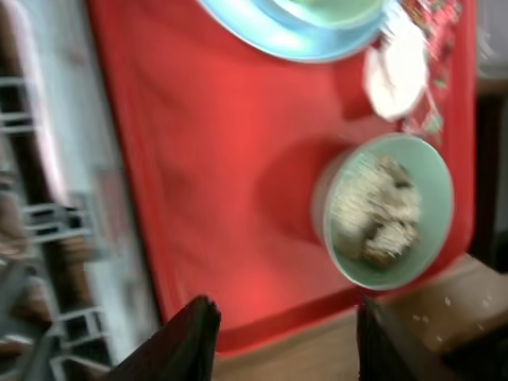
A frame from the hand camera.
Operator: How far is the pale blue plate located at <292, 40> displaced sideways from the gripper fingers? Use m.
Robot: Right: 0.003 meters.
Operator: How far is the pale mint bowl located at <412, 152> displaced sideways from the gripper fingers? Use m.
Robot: Right: 0.101 meters.
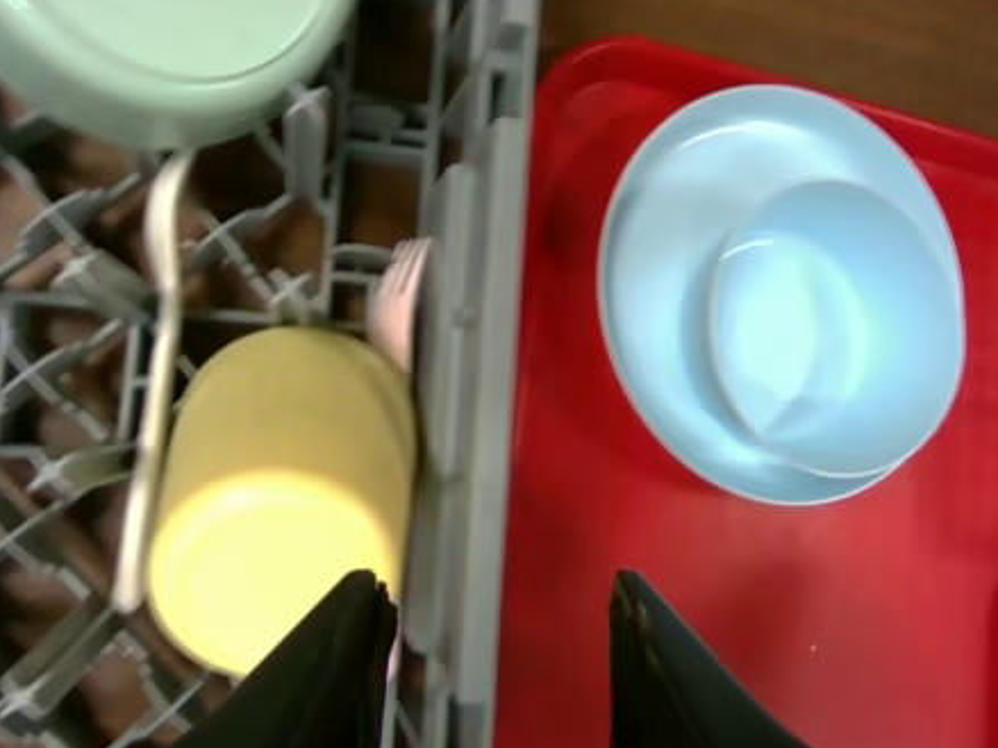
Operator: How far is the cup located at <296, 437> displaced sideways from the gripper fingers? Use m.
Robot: Left: 0.051 meters.
